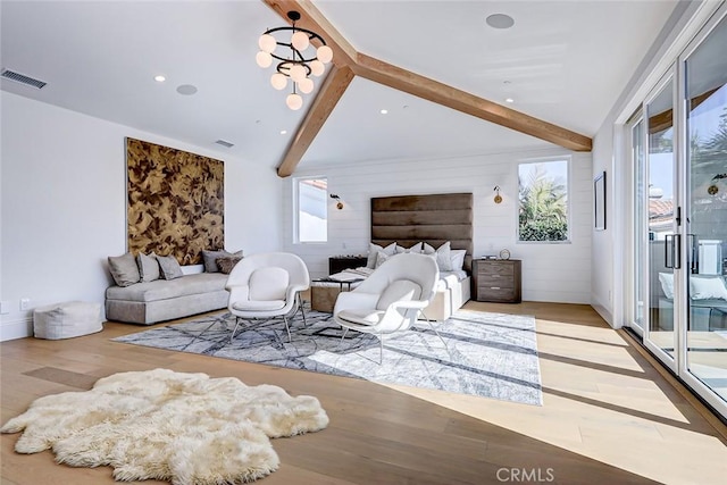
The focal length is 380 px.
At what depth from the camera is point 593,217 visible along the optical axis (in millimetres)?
6070

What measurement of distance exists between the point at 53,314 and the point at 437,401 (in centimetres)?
432

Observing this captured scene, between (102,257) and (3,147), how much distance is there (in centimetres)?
168

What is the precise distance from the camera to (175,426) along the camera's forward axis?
220cm

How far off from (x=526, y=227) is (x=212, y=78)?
550 centimetres

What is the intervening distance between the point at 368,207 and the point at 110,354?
5290mm

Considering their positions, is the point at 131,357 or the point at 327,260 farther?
the point at 327,260

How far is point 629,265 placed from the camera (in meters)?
4.44

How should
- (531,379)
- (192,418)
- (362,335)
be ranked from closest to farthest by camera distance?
(192,418) → (531,379) → (362,335)

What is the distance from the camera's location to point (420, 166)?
7508 mm

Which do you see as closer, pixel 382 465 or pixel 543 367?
pixel 382 465

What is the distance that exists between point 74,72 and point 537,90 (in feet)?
17.6

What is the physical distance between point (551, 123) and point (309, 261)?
213 inches

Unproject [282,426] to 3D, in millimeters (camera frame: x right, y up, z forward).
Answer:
(-470, -1066, 2219)

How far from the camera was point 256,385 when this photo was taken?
2.92 meters

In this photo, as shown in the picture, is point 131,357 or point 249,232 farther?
point 249,232

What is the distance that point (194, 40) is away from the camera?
4.21 meters

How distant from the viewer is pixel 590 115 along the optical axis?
5.12 m

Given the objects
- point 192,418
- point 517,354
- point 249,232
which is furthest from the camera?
point 249,232

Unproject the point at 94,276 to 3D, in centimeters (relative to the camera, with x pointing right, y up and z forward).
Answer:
(-366, -46, 522)

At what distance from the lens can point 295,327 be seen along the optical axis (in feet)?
15.7

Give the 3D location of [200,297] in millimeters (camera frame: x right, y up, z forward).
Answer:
(-2425, -811, 5699)

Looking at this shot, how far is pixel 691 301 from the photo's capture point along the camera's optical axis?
2750mm
